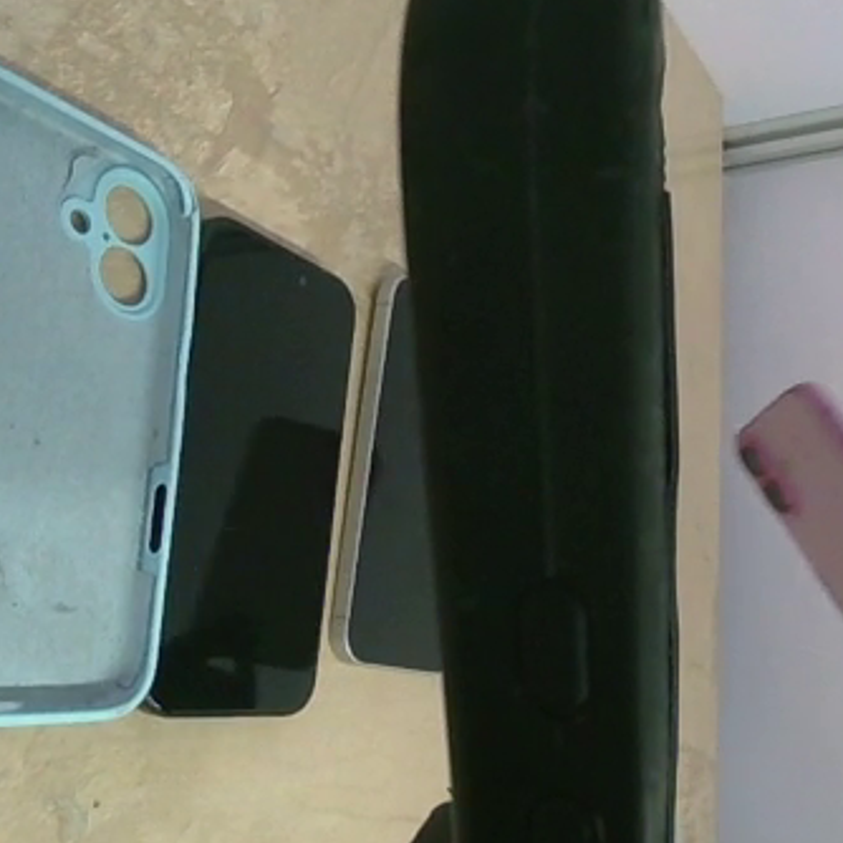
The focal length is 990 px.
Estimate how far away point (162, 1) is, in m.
0.283
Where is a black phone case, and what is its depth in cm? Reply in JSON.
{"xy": [531, 82], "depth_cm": 4.2}
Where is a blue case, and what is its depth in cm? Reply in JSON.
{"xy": [8, 543], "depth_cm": 23.4}
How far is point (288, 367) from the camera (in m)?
0.314
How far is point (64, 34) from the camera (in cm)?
25.4
